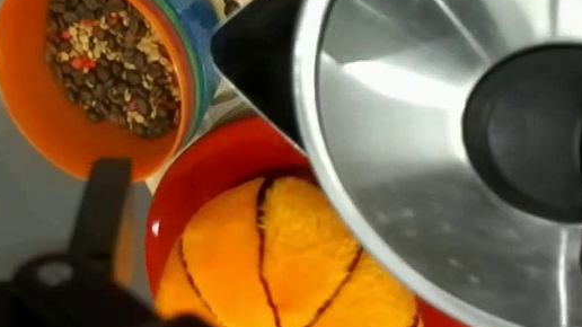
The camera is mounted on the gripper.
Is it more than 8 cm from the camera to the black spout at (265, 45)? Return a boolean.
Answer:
true
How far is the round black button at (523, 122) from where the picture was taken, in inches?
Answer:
around 6.5 in
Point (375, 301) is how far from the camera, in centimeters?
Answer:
around 40.4 cm
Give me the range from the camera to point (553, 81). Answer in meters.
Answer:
around 0.158 m
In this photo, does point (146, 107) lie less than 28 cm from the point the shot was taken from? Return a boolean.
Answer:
false
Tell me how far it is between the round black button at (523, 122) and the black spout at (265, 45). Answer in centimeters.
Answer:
around 6.6 cm
